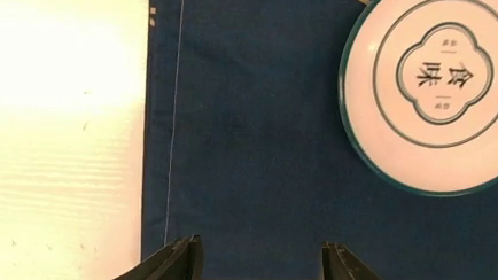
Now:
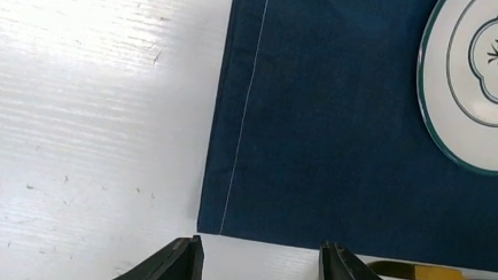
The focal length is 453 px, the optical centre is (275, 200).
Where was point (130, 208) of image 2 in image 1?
[75, 263]
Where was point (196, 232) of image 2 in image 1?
hidden
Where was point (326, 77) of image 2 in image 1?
[241, 126]
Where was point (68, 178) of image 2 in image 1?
[14, 242]
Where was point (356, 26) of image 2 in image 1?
[262, 80]
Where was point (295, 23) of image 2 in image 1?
[206, 83]
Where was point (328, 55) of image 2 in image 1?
[241, 107]
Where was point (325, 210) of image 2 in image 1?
[258, 245]
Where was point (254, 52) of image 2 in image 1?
[172, 112]
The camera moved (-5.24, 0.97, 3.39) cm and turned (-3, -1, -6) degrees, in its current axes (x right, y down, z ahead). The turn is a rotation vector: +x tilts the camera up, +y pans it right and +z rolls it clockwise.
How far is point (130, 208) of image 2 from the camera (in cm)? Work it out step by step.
Same point in image 1: (75, 263)
Lens distortion: small
With the camera's turn undone = (75, 263) rotated by (3, 1, 6) degrees = (81, 218)
Parallax in x = 81 - 130 = -49 px
Pixels from centre = 81 - 275 = -194 px
Depth = (focal length · move right - pixels from centre · move ahead) / parallax = (453 · (-5.24) - (-194) · 3.39) / (-49) = (-2373.72 - (-657.66)) / (-49) = -1716.06 / (-49) = 35.0 cm
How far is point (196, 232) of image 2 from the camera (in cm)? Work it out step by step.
Same point in image 1: hidden, so can't triangulate
Depth by eye ≈ 36.2 cm
